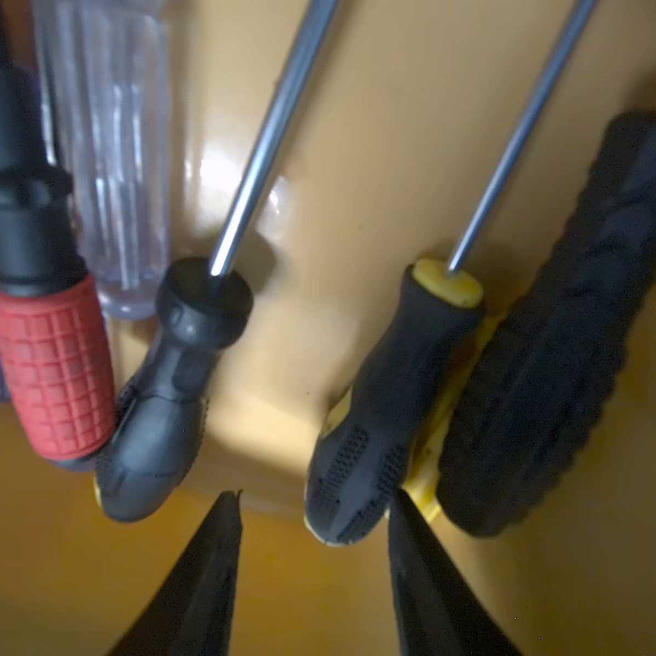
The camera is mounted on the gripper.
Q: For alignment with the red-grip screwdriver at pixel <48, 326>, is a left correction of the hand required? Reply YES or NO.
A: YES.
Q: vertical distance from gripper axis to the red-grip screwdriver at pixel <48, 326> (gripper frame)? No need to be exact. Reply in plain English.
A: Offset is 52 mm up.
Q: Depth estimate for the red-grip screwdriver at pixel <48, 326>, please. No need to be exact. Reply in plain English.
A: Depth: 77 mm.
